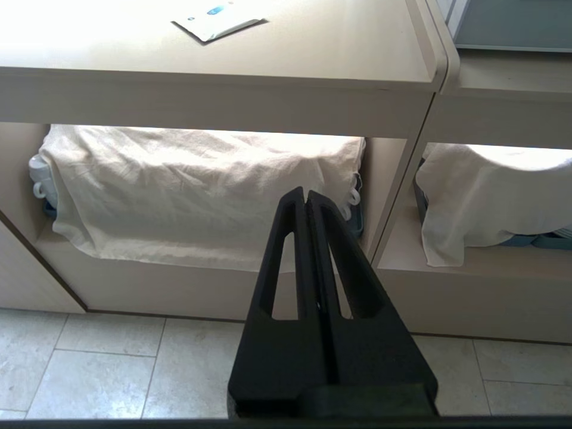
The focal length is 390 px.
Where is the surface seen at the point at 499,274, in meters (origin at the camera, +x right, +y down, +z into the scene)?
(0.491, 0.140, 0.915)

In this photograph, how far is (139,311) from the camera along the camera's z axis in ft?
3.929

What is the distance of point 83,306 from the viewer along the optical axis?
3.829 feet

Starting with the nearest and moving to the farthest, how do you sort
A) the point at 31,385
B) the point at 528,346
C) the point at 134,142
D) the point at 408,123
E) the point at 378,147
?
the point at 408,123 < the point at 378,147 < the point at 134,142 < the point at 31,385 < the point at 528,346

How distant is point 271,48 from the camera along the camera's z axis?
1.854 ft

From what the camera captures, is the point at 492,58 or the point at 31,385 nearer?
the point at 492,58

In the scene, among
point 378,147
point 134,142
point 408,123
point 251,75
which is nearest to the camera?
point 251,75

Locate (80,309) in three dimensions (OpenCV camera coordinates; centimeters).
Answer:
(-63.2, 29.3, 117.3)

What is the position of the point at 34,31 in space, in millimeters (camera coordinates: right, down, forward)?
(-385, -279, 589)

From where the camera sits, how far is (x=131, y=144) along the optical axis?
88.2 centimetres

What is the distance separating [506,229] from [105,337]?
115.1 cm

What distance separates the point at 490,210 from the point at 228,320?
79.5 cm

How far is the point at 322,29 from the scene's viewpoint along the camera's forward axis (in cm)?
60.1

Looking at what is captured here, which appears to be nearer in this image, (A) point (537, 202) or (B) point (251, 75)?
(B) point (251, 75)

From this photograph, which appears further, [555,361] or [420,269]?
[555,361]

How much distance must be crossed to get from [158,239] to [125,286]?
22.8 cm

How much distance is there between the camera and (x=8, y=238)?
0.863 m

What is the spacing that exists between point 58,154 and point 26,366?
2.301 feet

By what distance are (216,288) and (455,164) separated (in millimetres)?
657

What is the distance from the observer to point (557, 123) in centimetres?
55.3

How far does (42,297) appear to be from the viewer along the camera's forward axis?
111.8cm

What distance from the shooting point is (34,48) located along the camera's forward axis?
559 millimetres

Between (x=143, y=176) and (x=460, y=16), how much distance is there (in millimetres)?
672
